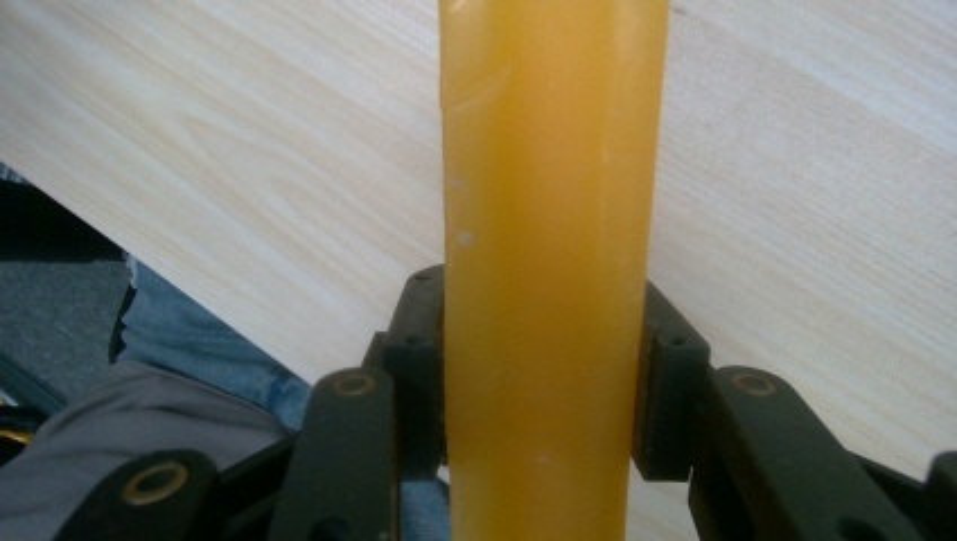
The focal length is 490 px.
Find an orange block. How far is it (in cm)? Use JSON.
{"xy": [547, 226], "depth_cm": 6.9}
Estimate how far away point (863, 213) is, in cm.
14.9
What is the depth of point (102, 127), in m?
0.205
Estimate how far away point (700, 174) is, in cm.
15.9
